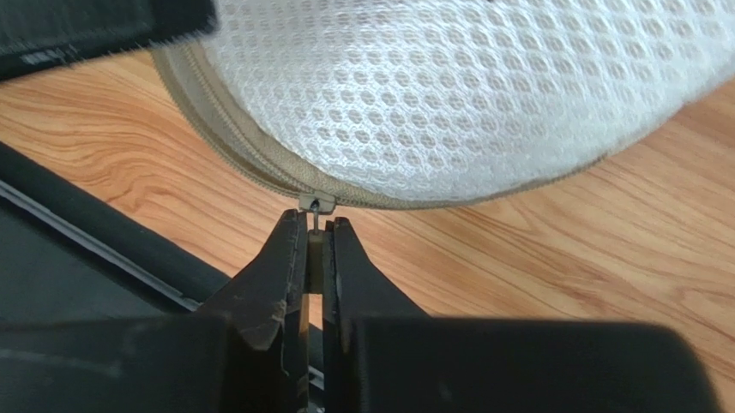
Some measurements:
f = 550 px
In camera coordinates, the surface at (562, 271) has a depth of 19 cm.
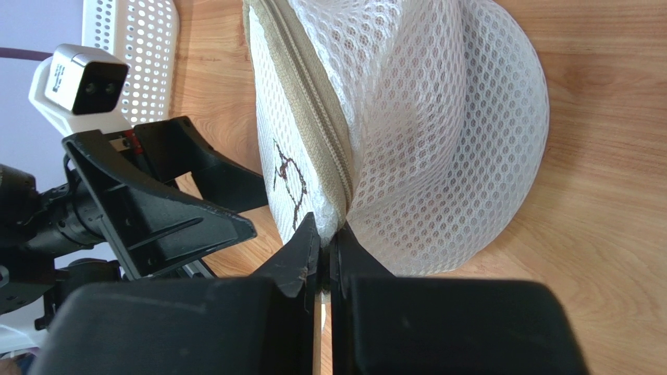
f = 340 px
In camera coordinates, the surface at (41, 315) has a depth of 36 cm.
